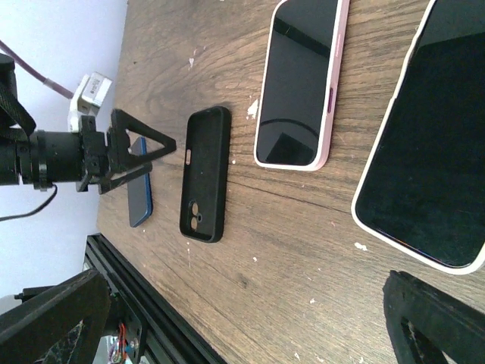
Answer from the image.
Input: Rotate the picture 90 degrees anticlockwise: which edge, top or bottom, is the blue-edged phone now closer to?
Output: Bottom.
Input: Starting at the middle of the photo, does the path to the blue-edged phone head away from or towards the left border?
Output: Towards.
